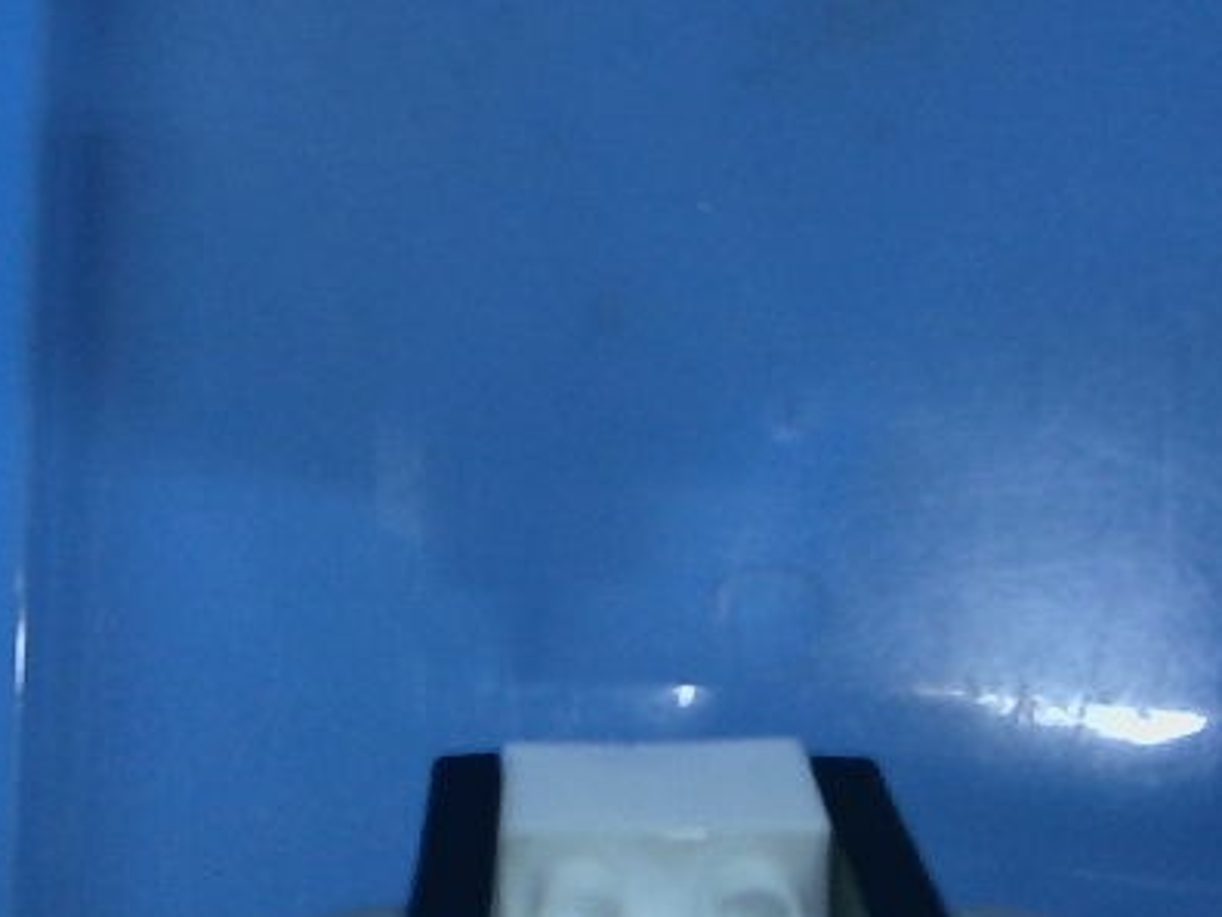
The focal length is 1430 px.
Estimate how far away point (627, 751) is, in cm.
14.4
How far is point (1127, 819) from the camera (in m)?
0.204
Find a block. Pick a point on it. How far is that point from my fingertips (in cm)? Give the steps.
Where the fingertips would meet: at (668, 831), depth ≈ 16.0 cm
Block: at (661, 869), depth ≈ 13.1 cm
Forward = object depth − fingertip depth = 13.1 − 16.0 = -2.9 cm
Right of the fingertips ≈ -0.3 cm
Down from the fingertips ≈ -0.7 cm
Total distance = √(forward² + right² + down²) = √((-2.9)² + (-0.3)² + (-0.7)²) = 3.0 cm
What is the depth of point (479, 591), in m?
0.201
